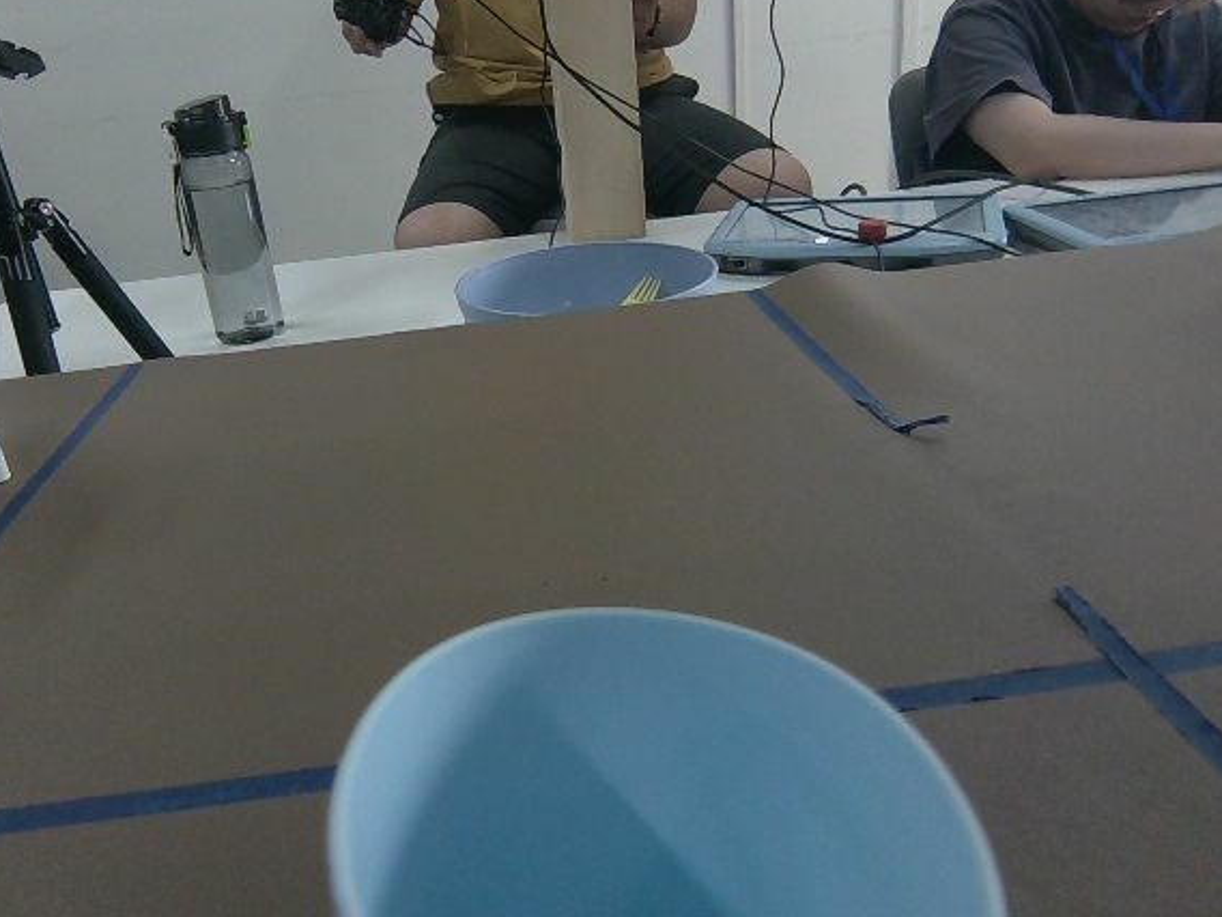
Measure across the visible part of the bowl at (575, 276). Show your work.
True span ≈ 19.6 cm
Edges: (456, 291), (712, 261)
Apparent span = sqrt((712 - 456)^2 + (291 - 261)^2) = 258 px
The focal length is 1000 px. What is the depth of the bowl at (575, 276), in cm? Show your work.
Depth = focal length * true span / apparent span = 1000 * 19.6 / 258 = 76.0 cm
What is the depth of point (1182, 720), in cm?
27.1
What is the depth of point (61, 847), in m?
0.269
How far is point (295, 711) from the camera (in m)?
0.312
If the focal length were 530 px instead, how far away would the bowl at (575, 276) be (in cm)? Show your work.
Depth = focal length * true span / apparent span = 530 * 19.6 / 258 = 40.3 cm
